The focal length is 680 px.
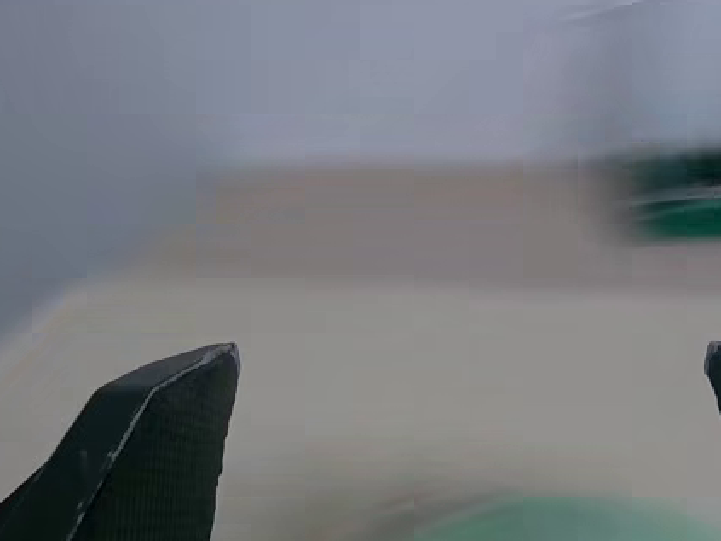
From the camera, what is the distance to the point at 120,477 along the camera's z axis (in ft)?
0.216

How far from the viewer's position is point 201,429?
8.8cm

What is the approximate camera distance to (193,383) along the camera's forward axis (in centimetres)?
8.7

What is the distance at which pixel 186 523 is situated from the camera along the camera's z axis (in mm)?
80

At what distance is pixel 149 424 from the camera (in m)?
0.073

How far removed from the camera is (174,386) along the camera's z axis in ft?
0.264
